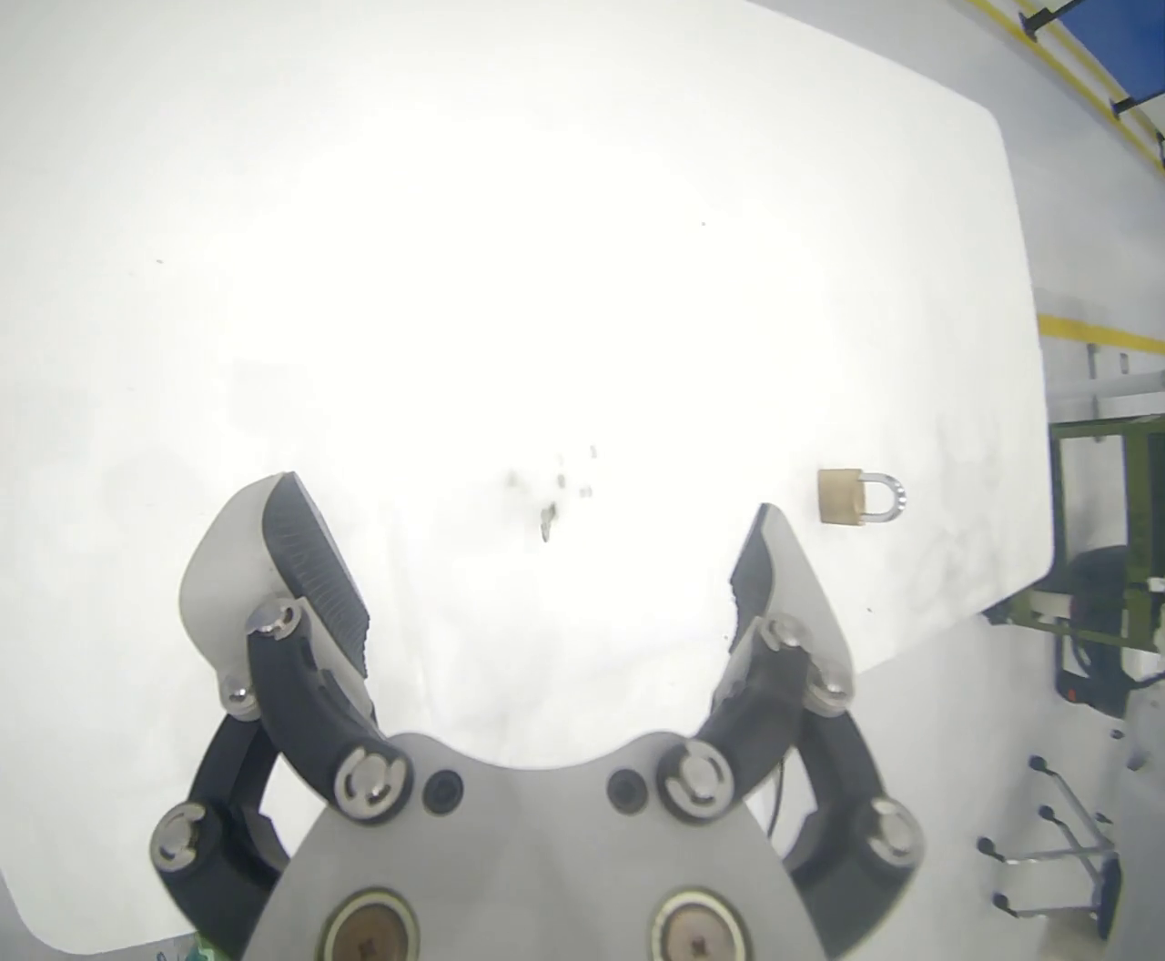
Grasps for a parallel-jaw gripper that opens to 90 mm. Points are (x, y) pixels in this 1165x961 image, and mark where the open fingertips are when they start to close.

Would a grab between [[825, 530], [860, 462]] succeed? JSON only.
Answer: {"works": true}

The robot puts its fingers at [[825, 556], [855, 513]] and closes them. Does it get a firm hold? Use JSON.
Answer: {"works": false, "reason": "finger_hits_object"}

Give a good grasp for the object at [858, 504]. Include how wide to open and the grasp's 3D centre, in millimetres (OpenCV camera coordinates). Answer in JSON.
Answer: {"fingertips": [[818, 521], [867, 483]], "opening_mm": 66, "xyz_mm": [235, 13, 341]}

